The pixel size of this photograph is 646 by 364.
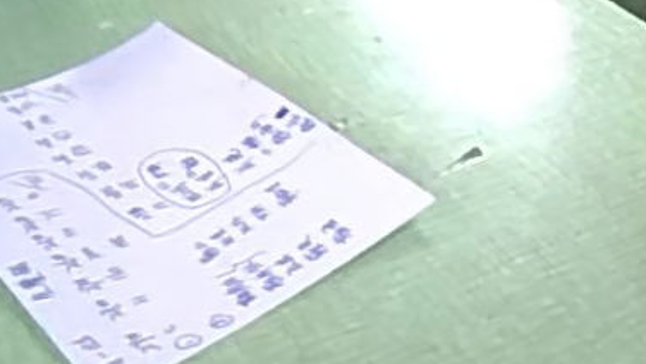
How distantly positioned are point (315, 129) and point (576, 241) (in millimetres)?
90

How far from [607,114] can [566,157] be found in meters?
0.028

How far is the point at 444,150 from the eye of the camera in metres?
0.311

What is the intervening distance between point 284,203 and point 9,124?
106 millimetres

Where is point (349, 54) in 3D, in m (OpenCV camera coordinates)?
(0.010, -0.047, 0.371)

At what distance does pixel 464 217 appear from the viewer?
0.282 m

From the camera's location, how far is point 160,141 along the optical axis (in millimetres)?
323

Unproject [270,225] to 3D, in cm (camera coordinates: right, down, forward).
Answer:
(-1.4, 1.2, 28.5)

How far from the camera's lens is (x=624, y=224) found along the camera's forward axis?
0.271 meters

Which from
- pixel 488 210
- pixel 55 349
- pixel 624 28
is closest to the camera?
pixel 55 349

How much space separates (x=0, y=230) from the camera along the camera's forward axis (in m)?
0.294

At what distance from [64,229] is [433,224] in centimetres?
10.3

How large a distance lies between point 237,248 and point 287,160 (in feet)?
0.127

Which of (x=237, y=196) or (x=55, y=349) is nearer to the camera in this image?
(x=55, y=349)

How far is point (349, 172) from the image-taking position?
29.6cm

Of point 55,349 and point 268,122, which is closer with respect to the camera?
point 55,349

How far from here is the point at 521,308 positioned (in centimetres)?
24.9

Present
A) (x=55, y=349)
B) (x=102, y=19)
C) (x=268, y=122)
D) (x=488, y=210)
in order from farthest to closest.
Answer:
(x=102, y=19)
(x=268, y=122)
(x=488, y=210)
(x=55, y=349)

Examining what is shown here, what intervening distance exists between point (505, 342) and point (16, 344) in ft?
0.393

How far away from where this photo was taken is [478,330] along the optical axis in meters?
0.244

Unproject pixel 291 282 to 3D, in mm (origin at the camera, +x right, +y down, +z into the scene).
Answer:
(-8, 26, 266)

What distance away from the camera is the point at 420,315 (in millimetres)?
251

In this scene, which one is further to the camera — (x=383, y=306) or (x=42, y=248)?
(x=42, y=248)
